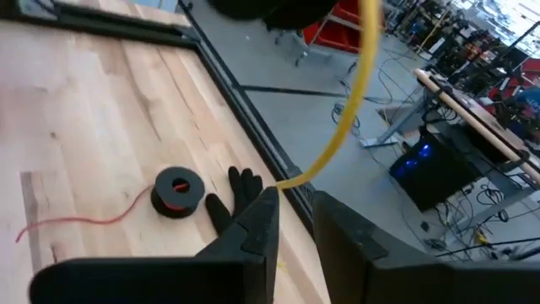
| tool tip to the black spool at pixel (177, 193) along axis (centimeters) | 22.8 |
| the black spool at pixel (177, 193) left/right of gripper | left |
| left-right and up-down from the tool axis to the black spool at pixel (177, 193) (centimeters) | left by 13.7; down by 12.3 |
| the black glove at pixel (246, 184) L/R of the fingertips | left |
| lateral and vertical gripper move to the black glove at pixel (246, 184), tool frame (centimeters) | left by 5.2; down by 15.4 |
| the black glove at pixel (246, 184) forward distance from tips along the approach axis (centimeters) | 31.6 |
